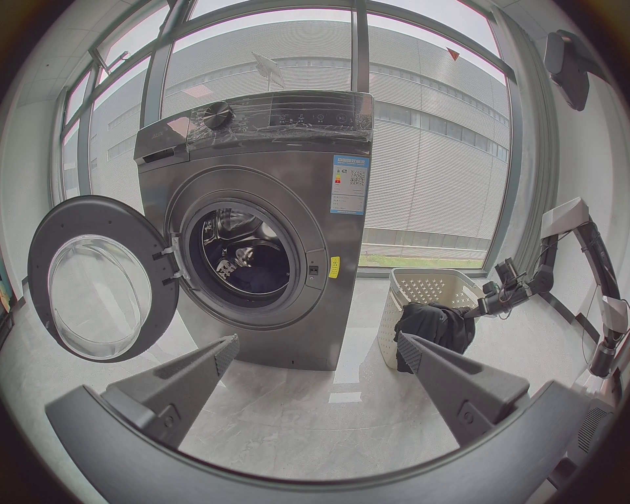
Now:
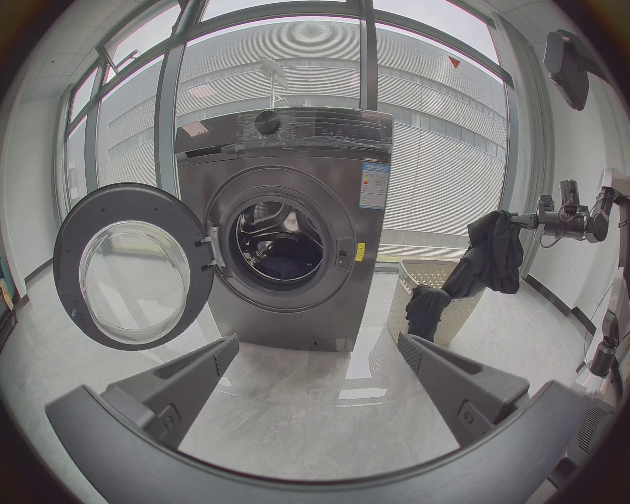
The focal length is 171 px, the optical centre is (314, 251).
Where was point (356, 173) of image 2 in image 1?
[325, 170]
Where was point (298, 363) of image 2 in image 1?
[275, 381]
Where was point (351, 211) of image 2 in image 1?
[320, 218]
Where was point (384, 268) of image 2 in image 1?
[379, 273]
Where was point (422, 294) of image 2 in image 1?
[413, 313]
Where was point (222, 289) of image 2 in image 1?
[190, 302]
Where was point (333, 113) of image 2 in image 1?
[294, 96]
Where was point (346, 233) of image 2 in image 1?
[315, 245]
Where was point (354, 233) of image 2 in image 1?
[326, 245]
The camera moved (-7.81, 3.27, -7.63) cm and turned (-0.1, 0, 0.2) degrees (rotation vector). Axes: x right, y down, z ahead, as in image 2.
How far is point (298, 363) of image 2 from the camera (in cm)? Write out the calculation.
In image 1: (275, 381)
Lens distortion: too large to triangulate
Depth ~ 60.2 cm
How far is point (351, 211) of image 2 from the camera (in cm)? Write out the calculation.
In image 1: (320, 218)
Lens distortion: small
With the camera's turn undone = (320, 218) rotated by (0.1, 0, -0.2) degrees = (320, 218)
Parallax in x = 320 - 351 = -31 px
Pixels from centre = 320 - 314 = 6 px
Depth = (focal length * move right - pixels from centre * move ahead) / parallax = (171 * (-7.81) - 6 * (-7.63)) / (-31) = (-1335.51 - (-45.78)) / (-31) = -1289.73 / (-31) = 41.6 cm
